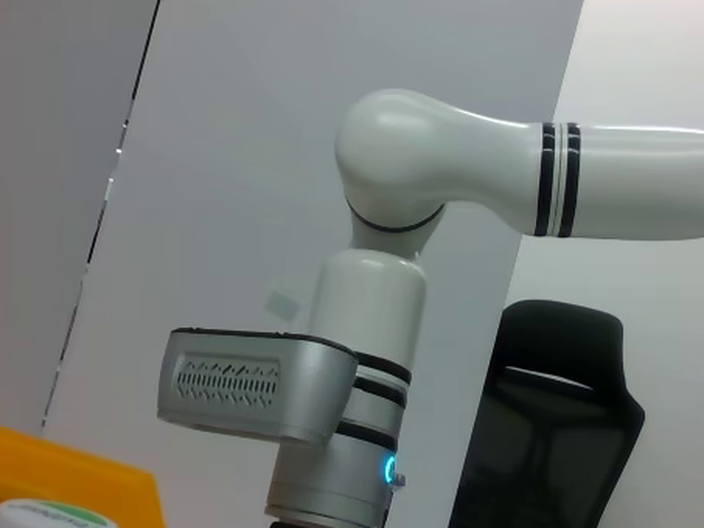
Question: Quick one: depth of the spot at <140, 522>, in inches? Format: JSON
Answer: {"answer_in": 24.3}

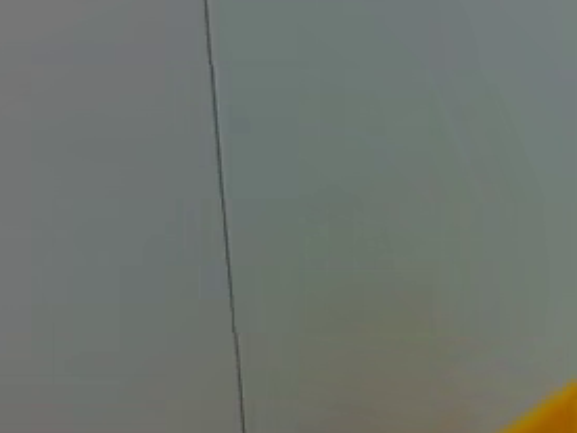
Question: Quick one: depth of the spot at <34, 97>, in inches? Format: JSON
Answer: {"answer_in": 15.7}

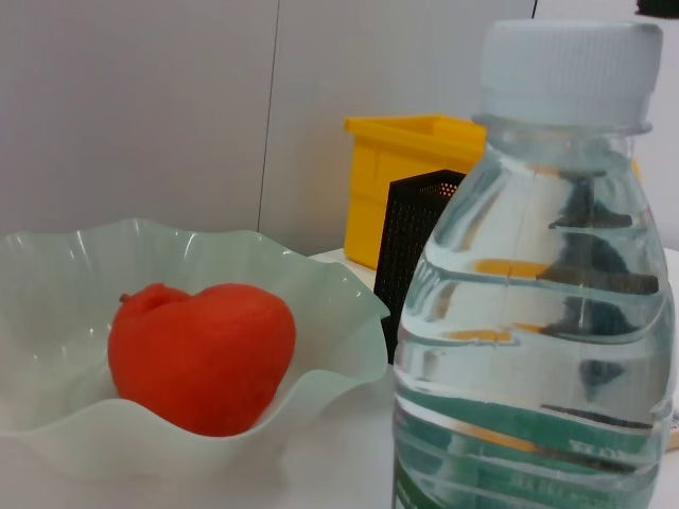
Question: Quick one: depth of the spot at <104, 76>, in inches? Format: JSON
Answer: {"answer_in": 16.2}

